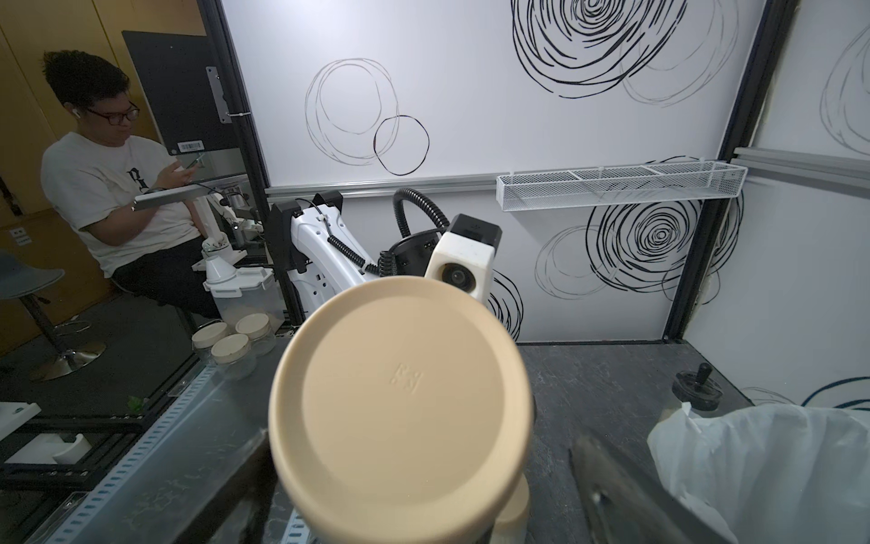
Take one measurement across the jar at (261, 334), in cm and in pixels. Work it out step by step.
Real size ≈ 10.7 cm
Opposite edges: (246, 316), (273, 348)
Size in the image = √((273 − 246)² + (348 − 316)²) = 42 px
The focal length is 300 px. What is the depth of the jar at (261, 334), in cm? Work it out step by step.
Depth = focal length × real size ÷ size in the image = 300 × 10.7 ÷ 42 = 76.4 cm
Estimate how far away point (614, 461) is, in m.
0.076
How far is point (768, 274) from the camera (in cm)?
59.1
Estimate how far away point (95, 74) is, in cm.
122.7
